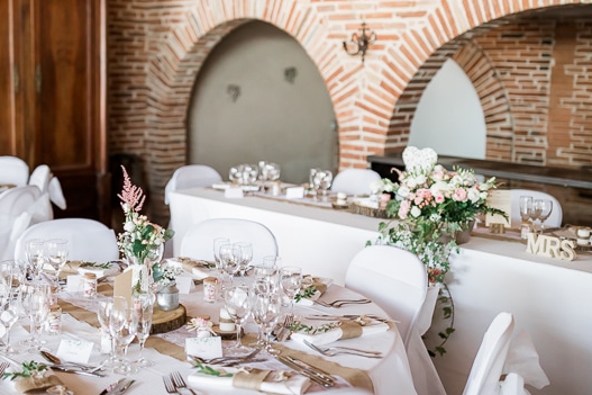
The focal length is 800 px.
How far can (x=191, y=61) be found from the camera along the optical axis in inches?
331

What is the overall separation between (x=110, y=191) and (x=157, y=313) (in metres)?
5.32

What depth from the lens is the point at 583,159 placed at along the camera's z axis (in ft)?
27.9

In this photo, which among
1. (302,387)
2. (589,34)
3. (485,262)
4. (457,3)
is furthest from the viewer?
(589,34)

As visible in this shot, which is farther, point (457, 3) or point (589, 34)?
point (589, 34)

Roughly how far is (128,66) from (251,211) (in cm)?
379

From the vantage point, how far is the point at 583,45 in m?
8.39

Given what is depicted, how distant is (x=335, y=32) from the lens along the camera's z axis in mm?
6945

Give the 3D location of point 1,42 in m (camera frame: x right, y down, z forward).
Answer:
(-2.61, -1.37, 6.90)

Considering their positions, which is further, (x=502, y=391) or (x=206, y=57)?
(x=206, y=57)

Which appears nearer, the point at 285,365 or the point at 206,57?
the point at 285,365

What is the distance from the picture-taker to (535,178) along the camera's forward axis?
6.30 meters

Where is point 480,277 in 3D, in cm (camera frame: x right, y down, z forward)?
(94, 41, 417)

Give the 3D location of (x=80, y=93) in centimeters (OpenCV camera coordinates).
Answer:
(-208, -99, 755)

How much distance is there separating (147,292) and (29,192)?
9.27 feet

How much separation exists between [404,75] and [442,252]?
9.04 ft

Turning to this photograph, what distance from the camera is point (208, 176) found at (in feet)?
21.2

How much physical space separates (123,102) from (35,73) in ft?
4.87

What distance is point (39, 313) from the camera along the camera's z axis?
2557 millimetres

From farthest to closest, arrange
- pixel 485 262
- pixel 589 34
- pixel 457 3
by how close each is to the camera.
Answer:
pixel 589 34
pixel 457 3
pixel 485 262

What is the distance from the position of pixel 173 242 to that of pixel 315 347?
374 cm

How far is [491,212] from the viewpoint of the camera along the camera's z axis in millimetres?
4321

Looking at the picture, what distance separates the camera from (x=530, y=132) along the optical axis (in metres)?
8.84
